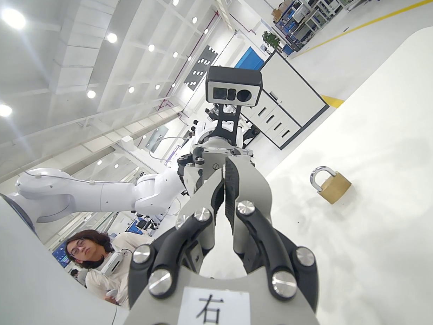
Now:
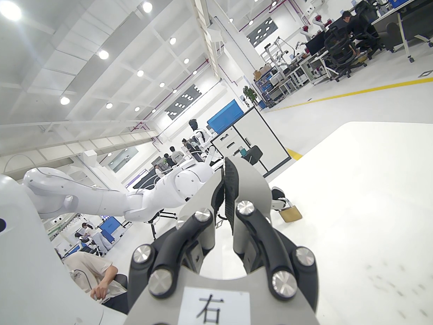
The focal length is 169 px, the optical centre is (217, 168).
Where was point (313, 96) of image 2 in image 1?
[350, 25]
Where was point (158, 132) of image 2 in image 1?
[183, 106]
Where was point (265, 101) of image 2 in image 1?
[291, 44]
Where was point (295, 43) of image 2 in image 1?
out of view
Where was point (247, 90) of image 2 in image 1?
[268, 36]
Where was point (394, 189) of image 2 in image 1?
out of view
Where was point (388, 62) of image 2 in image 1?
out of view
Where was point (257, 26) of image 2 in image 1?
out of view
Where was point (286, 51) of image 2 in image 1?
out of view
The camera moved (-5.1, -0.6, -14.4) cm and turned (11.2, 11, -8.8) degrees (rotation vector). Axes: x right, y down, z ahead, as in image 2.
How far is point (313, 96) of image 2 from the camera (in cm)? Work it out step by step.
In image 1: (350, 25)
Lens distortion: too large to triangulate
Depth ≈ 408.1 cm
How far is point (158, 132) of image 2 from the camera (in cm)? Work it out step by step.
In image 1: (183, 106)
Lens distortion: small
Corrected for the turn = (183, 106) rotated by (-11.2, -11, 8.8) degrees = (158, 132)
Disparity in x = 158 − 158 = 0 px, too small to triangulate
Depth ≈ 620.9 cm
